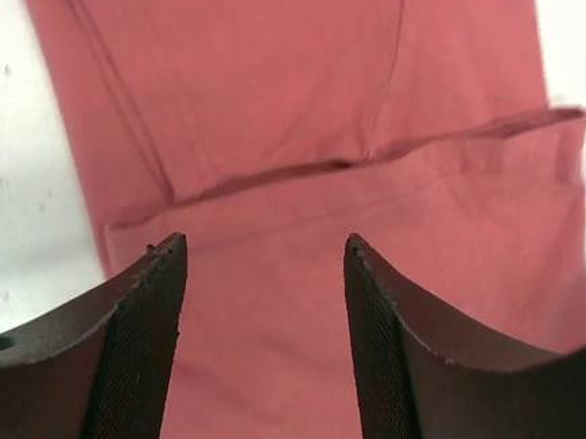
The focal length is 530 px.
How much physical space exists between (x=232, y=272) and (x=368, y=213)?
0.242ft

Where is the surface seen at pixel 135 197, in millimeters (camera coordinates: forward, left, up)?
(231, 70, 10)

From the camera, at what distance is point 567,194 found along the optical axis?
0.983 feet

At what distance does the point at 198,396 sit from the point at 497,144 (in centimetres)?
20.0

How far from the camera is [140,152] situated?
228mm

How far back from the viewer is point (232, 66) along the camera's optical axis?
9.19 inches

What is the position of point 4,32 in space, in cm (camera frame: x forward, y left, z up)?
(20.6, 11.7, 7.6)

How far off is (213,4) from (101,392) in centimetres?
19.4

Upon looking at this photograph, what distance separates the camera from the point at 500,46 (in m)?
0.27

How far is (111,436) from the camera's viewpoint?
79 millimetres

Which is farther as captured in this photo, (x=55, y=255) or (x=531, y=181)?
(x=531, y=181)

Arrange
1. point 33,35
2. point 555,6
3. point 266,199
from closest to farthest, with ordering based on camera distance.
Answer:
point 33,35
point 266,199
point 555,6

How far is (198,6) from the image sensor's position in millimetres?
225

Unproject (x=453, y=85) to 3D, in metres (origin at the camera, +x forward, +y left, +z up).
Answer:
(0.266, -0.082, 0.069)

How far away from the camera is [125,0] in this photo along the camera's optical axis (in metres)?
0.22

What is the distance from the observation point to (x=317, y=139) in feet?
0.82

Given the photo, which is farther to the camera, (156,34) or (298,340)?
(298,340)

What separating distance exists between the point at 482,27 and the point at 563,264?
14.5cm

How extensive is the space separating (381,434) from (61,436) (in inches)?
1.92

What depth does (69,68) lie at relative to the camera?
0.21 m

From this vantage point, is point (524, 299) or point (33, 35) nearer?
point (33, 35)

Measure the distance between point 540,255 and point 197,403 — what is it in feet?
0.67

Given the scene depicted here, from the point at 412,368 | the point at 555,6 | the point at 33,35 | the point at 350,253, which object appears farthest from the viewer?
the point at 555,6
